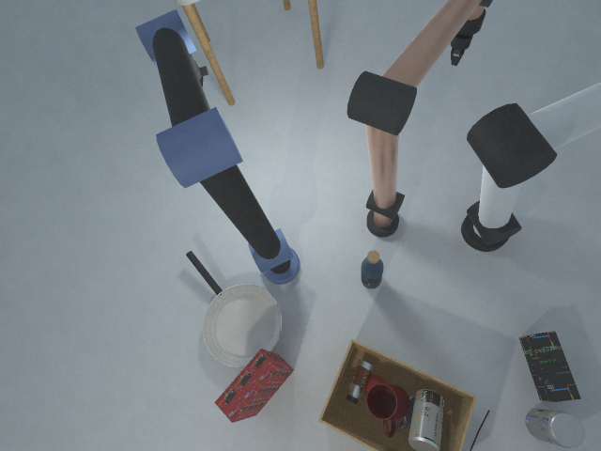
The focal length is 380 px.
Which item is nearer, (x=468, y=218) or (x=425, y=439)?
(x=425, y=439)

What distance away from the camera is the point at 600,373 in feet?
3.183

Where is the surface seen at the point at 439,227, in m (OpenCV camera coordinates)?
(0.432, 0.007, 1.179)

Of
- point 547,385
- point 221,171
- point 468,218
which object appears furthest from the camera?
point 468,218

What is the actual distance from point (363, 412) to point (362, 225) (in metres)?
0.542

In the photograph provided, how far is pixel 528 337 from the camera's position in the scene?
0.973 m

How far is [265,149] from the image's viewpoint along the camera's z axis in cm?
138.6

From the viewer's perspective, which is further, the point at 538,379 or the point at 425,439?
the point at 538,379

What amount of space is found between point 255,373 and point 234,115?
3.226 feet

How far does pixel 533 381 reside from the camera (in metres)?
0.983

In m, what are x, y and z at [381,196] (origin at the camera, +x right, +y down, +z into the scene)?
(0.203, -0.071, 0.944)

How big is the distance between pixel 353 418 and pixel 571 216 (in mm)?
870

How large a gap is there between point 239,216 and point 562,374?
2.787 ft

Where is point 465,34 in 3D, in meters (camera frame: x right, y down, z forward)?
(0.416, -0.482, 0.954)

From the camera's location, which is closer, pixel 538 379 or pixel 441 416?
pixel 441 416

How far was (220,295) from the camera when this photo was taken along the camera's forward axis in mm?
1156

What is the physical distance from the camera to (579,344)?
1.002m

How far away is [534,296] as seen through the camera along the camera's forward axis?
1.063 metres

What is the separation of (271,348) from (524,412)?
26.48 inches

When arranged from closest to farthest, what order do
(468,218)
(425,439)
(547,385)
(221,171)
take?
(221,171), (425,439), (547,385), (468,218)

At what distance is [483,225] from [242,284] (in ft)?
2.331

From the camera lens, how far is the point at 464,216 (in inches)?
46.49

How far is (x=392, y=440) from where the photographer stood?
97.8 centimetres
